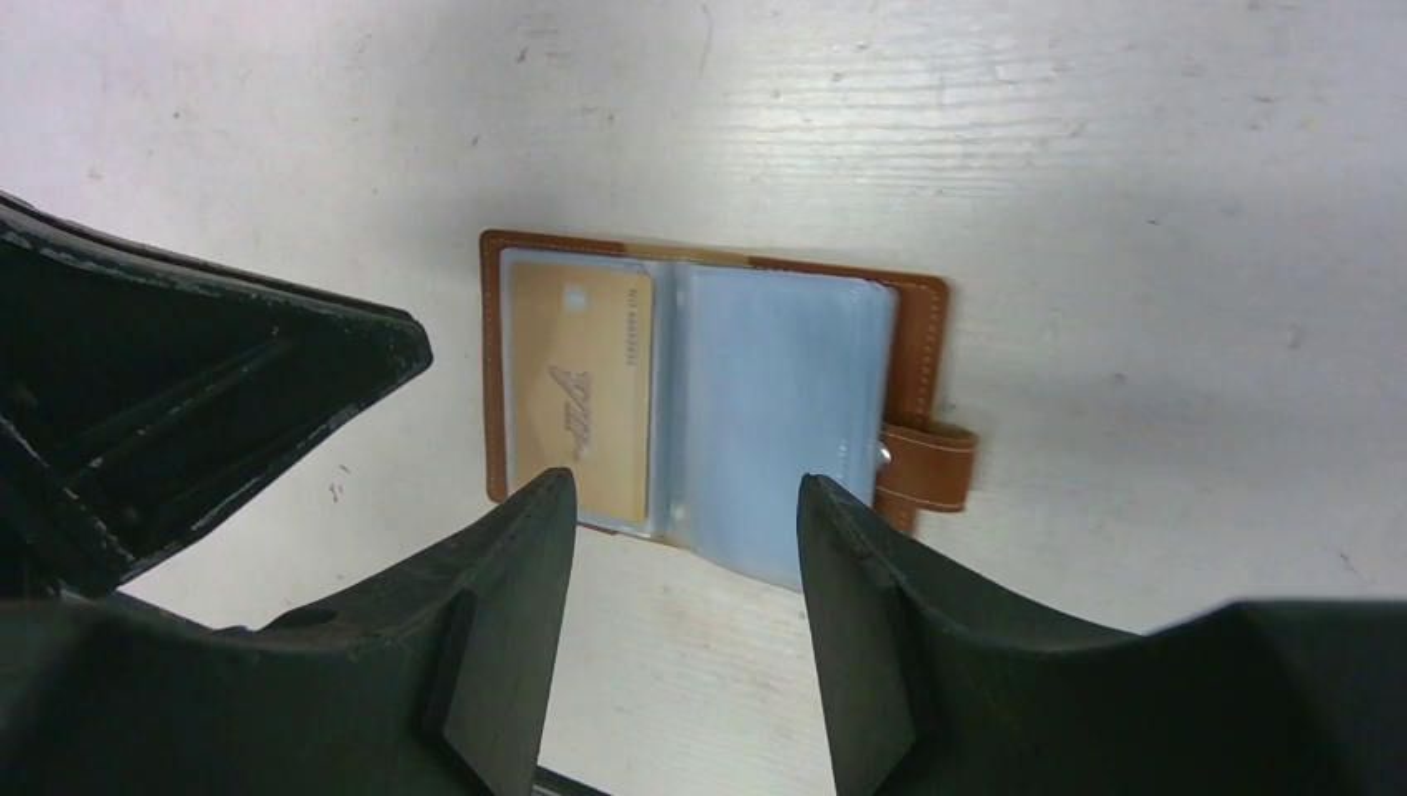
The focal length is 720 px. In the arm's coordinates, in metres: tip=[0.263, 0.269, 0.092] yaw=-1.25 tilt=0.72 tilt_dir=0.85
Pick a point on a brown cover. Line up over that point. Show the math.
Brown cover: at (925, 480)
Spot straight below the gripper: (786, 398)
Error right in the picture ~ 0.041 m
Error up in the picture ~ -0.019 m
Picture right, in the arm's axes = (cos(yaw), sin(yaw)) = (cos(-1.25), sin(-1.25)) = (0.315, -0.949)
Picture up, in the arm's axes = (-sin(yaw), cos(yaw)) = (0.949, 0.315)
Move = error right * picture right + error up * picture up = 0.041 * (0.315, -0.949) + (-0.019) * (0.949, 0.315) = (-0.005, -0.045) m
New position = tip + move = (0.263, 0.269) + (-0.005, -0.045) = (0.258, 0.224) m
Distance to move = sqrt((-0.005)**2 + (-0.045)**2) = 0.045 m
Lined up already (within 0.02 m)? 0.045 >= 0.02, so no
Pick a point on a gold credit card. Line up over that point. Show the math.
Gold credit card: at (578, 305)
Spot straight below the gripper: (786, 398)
Error right in the picture ~ -0.072 m
Error up in the picture ~ 0.023 m
Picture right, in the arm's axes = (cos(yaw), sin(yaw)) = (cos(-1.25), sin(-1.25)) = (0.315, -0.949)
Picture up, in the arm's axes = (-sin(yaw), cos(yaw)) = (0.949, 0.315)
Move = error right * picture right + error up * picture up = -0.072 * (0.315, -0.949) + 0.023 * (0.949, 0.315) = (-0.001, 0.076) m
New position = tip + move = (0.263, 0.269) + (-0.001, 0.076) = (0.262, 0.345) m
Distance to move = sqrt((-0.001)**2 + 0.076**2) = 0.076 m
Lined up already (within 0.02 m)? 0.076 >= 0.02, so no
